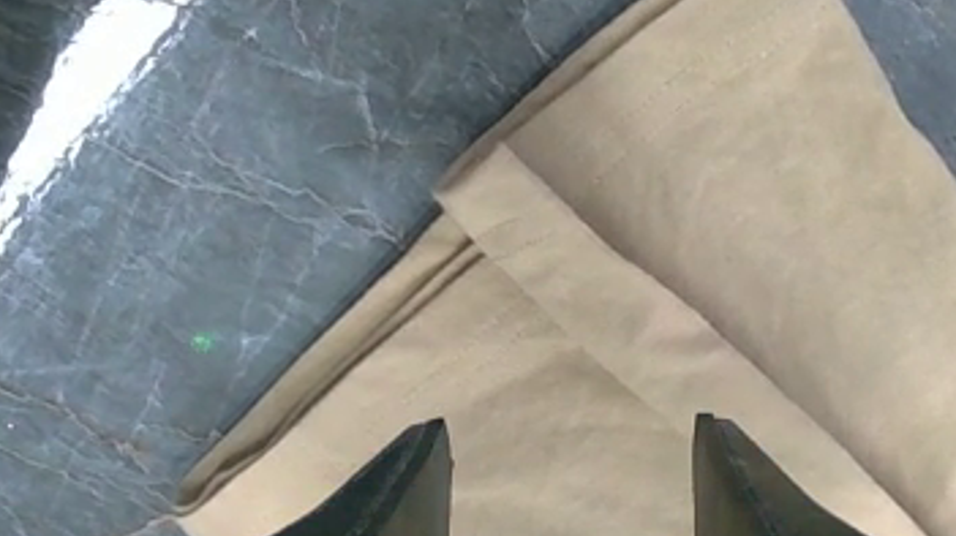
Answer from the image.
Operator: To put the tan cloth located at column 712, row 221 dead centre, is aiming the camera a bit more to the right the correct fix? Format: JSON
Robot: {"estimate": "yes"}
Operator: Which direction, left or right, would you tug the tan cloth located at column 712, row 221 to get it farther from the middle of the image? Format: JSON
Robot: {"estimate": "right"}
